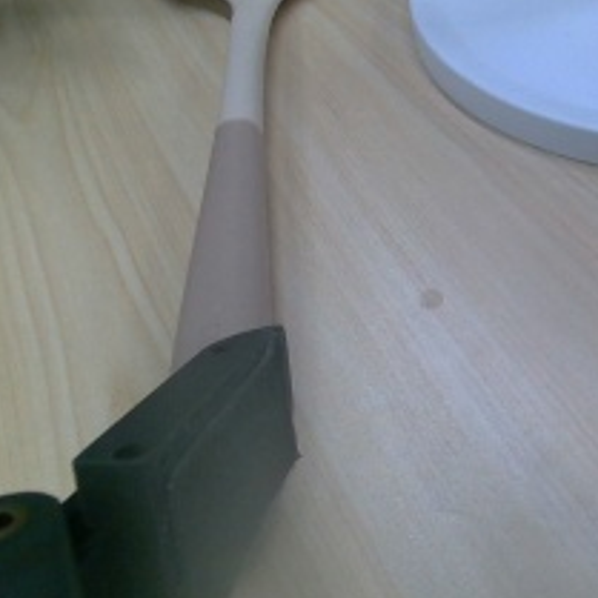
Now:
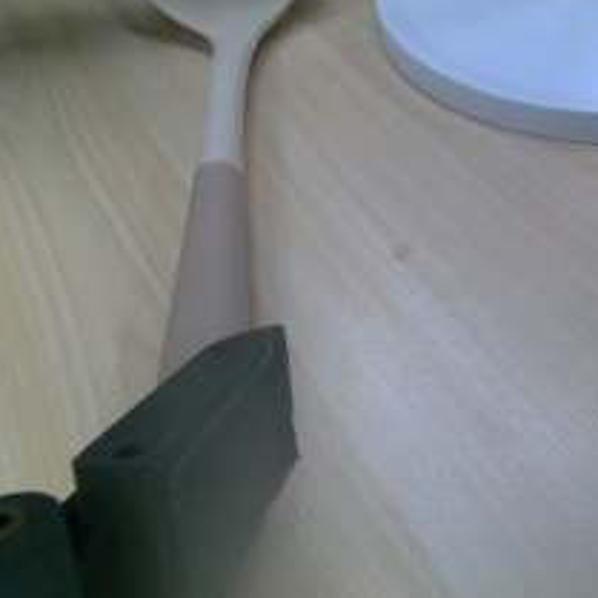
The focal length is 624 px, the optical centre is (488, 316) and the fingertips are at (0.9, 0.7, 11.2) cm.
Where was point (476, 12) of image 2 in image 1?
[521, 17]
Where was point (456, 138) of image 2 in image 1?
[496, 164]
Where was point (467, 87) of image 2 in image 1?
[513, 106]
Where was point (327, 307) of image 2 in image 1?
[344, 362]
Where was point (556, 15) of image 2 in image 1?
out of view
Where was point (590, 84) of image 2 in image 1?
out of view
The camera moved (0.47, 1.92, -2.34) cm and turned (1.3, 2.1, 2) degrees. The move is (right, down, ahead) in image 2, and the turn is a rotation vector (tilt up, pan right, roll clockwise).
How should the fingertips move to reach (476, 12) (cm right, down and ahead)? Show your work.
In image 1: (521, 17)
Lens distortion: small
Corrected for the turn = (521, 17) rotated by (-1.3, -2.1, -2) degrees = (488, 34)
Disparity in y = 34 - 12 = 22 px
Pixels from centre = 34 - 316 = -282 px
Depth = (focal length × move down - pixels from centre × move ahead) / disparity = (624 × 1.92 - (-282) × (-2.34)) / 22 = (1198.08 - 659.88) / 22 = 538.2 / 22 = 24.5 cm
Right of the camera = (x - centre x) × depth / focal length = (476 - 488) × 24.5 / 624 = -0.5 cm
Down from the camera = (y - centre y) × depth / focal length = (12 - 316) × 24.5 / 624 = -11.9 cm
From the fingertips = (right, down, depth) - fingertips = (-0.5, -11.9, 24.5) - (0.9, 0.7, 11.2) = (-1.4, -12.6, 13.3) cm
Between the fingers? no
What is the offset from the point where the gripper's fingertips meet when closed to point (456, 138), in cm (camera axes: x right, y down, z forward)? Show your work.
In image 1: (496, 164)
Lens distortion: small
Corrected for the turn = (496, 164) rotated by (-1.3, -2.1, -2) degrees = (468, 179)
Disparity in y = 179 - 138 = 41 px
Pixels from centre = 179 - 316 = -137 px
Depth = (focal length × move down - pixels from centre × move ahead) / disparity = (624 × 1.92 - (-137) × (-2.34)) / 41 = (1198.08 - 320.58) / 41 = 877.5 / 41 = 21.4 cm
Right of the camera = (x - centre x) × depth / focal length = (456 - 488) × 21.4 / 624 = -1.1 cm
Down from the camera = (y - centre y) × depth / focal length = (138 - 316) × 21.4 / 624 = -6.1 cm
From the fingertips = (right, down, depth) - fingertips = (-1.1, -6.1, 21.4) - (0.9, 0.7, 11.2) = (-2.0, -6.8, 10.2) cm
Between the fingers? no
